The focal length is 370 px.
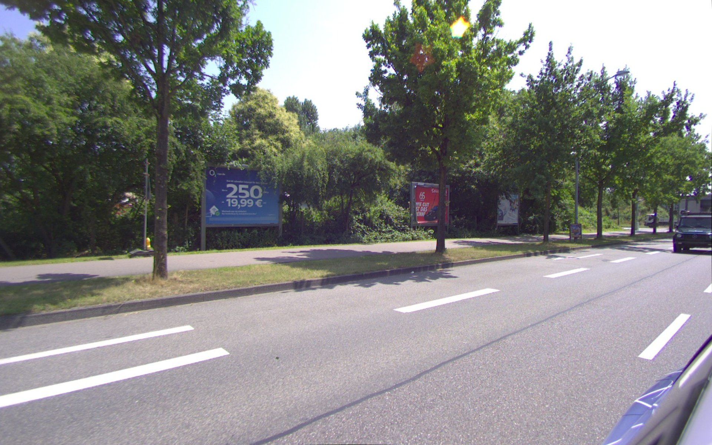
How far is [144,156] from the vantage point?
13.2m

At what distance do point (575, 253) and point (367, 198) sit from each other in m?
10.7

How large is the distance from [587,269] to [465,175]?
691 inches

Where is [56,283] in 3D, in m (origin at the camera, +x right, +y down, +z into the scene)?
(-5.93, 1.27, 7.40)

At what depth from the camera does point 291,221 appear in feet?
63.2

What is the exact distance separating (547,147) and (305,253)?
1365cm

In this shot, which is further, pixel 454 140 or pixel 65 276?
pixel 454 140

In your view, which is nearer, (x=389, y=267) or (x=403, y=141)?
(x=389, y=267)

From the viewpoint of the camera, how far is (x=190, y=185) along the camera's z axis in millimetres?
14584

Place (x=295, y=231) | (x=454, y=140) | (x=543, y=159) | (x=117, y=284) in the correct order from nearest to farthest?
(x=117, y=284)
(x=454, y=140)
(x=543, y=159)
(x=295, y=231)

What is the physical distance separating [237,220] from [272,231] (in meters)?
1.72

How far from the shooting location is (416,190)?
2452 cm

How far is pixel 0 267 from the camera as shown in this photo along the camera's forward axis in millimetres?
9093

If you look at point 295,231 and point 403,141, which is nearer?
point 403,141

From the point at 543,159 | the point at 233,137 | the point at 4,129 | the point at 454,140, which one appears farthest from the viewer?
the point at 543,159

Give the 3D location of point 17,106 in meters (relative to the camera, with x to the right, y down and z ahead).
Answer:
(-9.29, -2.98, 10.25)

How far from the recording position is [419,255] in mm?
13409

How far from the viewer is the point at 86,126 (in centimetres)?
1290

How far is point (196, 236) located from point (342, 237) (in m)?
7.16

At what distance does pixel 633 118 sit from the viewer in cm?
2374

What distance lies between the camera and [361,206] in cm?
2336

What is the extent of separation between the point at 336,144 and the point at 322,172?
2.05 meters

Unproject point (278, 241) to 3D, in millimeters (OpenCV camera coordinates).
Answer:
(-3583, 1100, 18156)
